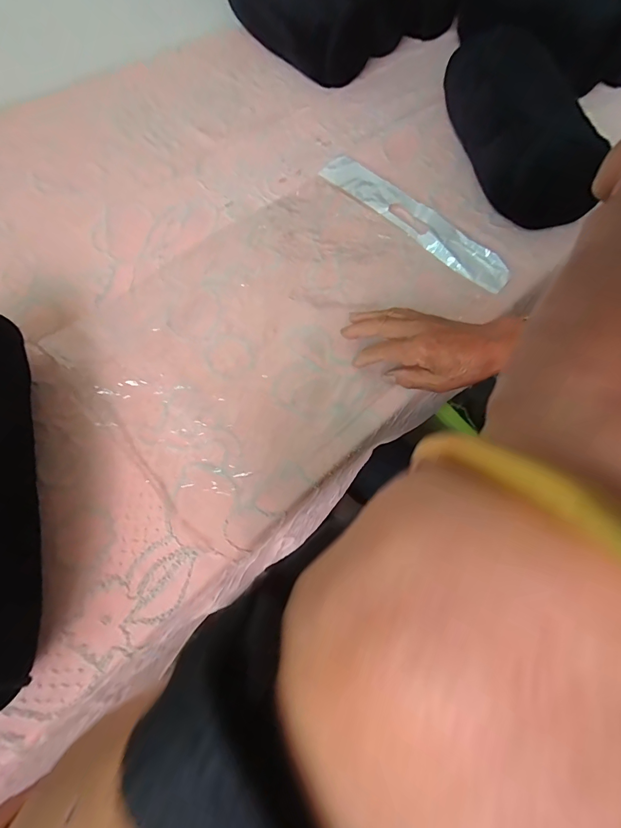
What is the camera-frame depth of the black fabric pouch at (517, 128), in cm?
51.6
